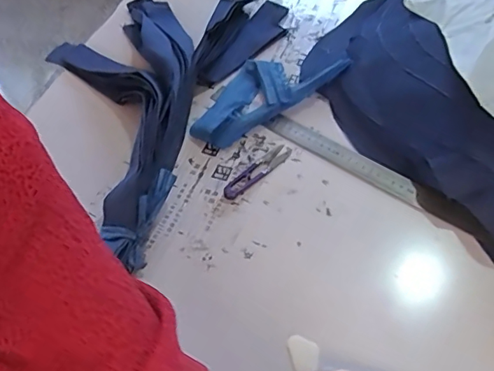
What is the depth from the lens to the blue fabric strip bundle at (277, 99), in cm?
66.9
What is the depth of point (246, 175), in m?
0.59
